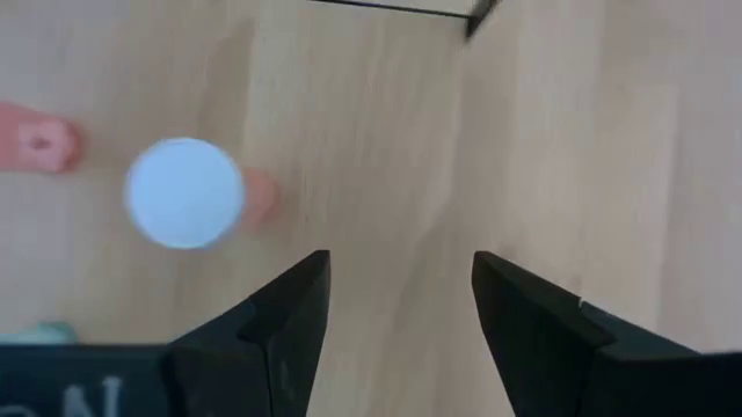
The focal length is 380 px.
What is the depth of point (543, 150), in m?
0.202
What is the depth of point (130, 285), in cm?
14.8
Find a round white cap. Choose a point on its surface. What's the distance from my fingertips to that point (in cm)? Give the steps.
Where the fingertips would meet: pixel (409, 273), depth ~ 10.9 cm
Round white cap: pixel (183, 192), depth ~ 8.9 cm
Forward = object depth - fingertip depth = 8.9 - 10.9 = -2.0 cm
Right of the fingertips ~ -5.5 cm
Down from the fingertips ~ -2.2 cm
Straight-line distance = sqrt(forward**2 + right**2 + down**2) = sqrt((-2.0)**2 + (-5.5)**2 + (-2.2)**2) = 6.3 cm
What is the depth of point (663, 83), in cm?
20.5
